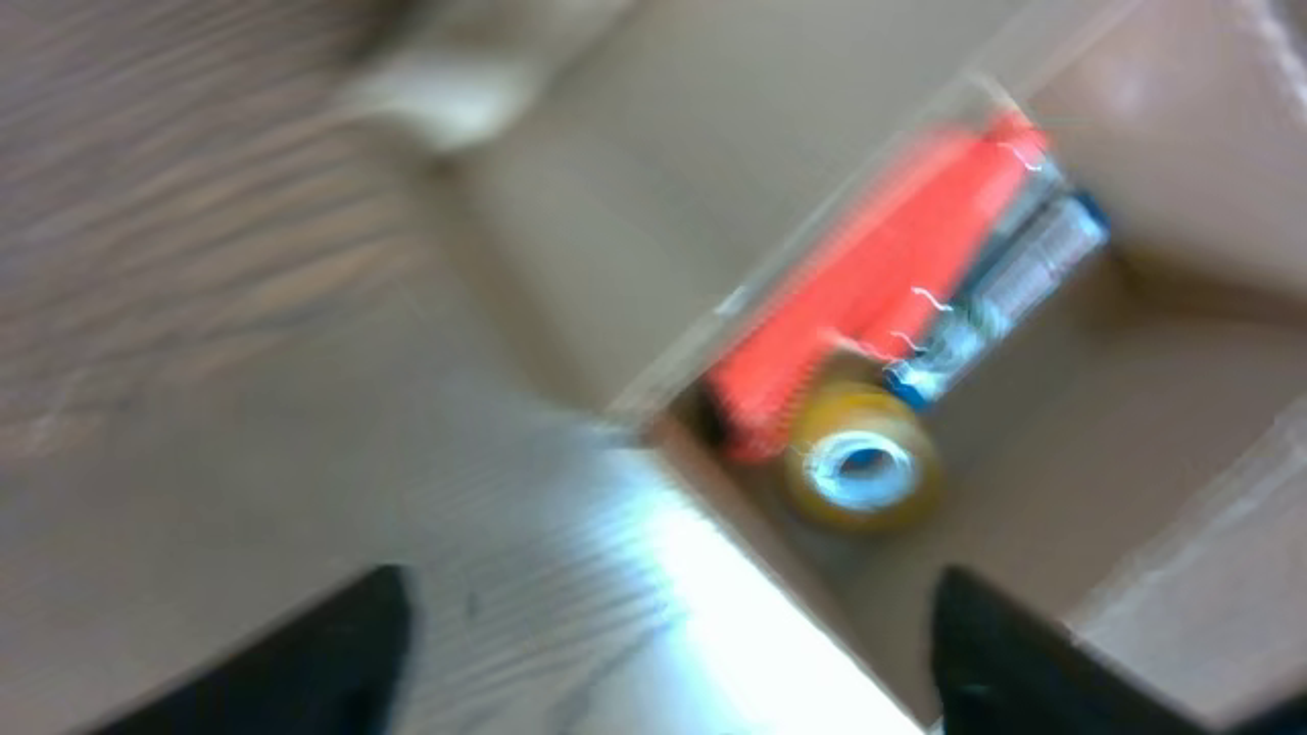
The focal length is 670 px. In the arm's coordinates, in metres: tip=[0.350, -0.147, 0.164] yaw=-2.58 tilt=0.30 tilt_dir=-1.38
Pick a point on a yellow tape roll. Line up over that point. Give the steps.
Yellow tape roll: pixel (864, 472)
Where the gripper would land: (608, 375)
Gap right in the image ≈ 0.104 m
Gap up in the image ≈ -0.041 m
Image right, in the arm's axes = (cos(yaw), sin(yaw)) = (cos(-2.58), sin(-2.58)) = (-0.846, -0.533)
Image up, in the arm's axes = (-sin(yaw), cos(yaw)) = (0.533, -0.846)
Move = gap right · image right + gap up · image up = 0.104 · (-0.846, -0.533) + (-0.041) · (0.533, -0.846) = (-0.110, -0.021) m
Target = tip + move = (0.350, -0.147) + (-0.110, -0.021) = (0.240, -0.168) m
Distance to move = √((-0.110)² + (-0.021)²) = 0.112 m
Lined up to begin with (within 0.02 m)? 0.112 ≥ 0.02, so no
